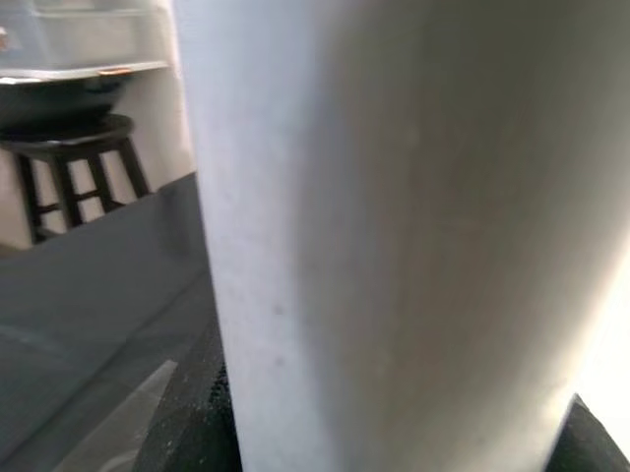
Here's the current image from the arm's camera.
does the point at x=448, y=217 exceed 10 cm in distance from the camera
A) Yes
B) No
B
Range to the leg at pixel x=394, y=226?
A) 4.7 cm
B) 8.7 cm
A
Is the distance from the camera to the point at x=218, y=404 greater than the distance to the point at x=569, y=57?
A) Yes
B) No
A
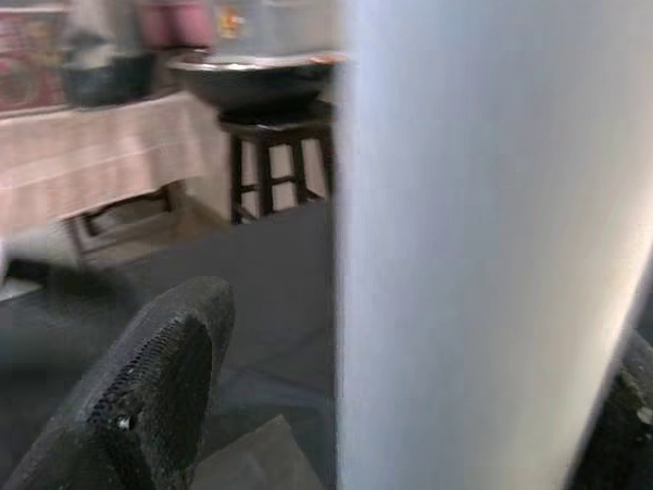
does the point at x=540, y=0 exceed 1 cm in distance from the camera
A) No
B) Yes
B
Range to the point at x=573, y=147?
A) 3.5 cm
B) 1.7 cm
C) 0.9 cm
A
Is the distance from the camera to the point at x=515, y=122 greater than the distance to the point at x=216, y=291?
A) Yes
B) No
B
